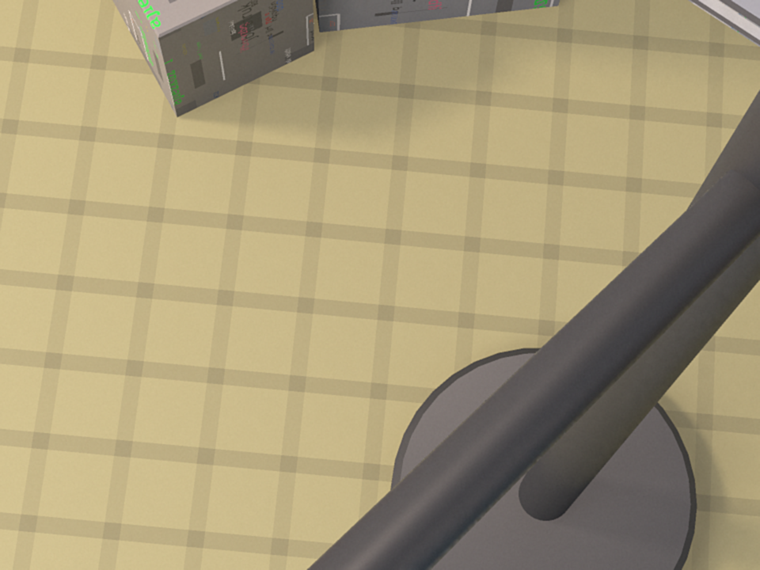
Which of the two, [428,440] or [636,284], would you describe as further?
[428,440]

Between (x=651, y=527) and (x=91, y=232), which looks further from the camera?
(x=91, y=232)

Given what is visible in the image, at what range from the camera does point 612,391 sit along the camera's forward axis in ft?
1.35

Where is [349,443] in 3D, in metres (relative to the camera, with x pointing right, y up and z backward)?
(-0.011, -0.060, -0.616)

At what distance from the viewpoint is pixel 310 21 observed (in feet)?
2.08

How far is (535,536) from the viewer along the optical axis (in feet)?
1.95

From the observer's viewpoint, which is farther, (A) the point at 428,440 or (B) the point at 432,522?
(A) the point at 428,440

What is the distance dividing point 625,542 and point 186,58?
240mm

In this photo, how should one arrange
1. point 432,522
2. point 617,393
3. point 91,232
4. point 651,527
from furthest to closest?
point 91,232 → point 651,527 → point 617,393 → point 432,522

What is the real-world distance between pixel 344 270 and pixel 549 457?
15.0cm

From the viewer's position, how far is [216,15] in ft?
1.94

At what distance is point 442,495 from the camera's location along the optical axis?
221 mm

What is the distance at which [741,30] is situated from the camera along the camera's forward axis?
669 millimetres

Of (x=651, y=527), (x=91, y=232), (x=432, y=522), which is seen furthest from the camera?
(x=91, y=232)

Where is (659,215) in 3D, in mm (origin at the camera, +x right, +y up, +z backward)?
(110, 27, -646)

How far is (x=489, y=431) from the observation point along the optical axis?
0.23 metres

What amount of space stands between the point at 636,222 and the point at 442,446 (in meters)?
0.43

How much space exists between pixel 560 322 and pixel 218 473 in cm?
14.3

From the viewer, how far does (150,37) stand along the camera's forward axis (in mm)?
606

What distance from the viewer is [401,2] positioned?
2.127ft

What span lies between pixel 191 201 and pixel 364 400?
10.4cm

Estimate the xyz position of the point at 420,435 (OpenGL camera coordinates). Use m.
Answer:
(0.015, -0.055, -0.603)

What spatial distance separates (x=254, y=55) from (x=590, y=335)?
0.41 meters
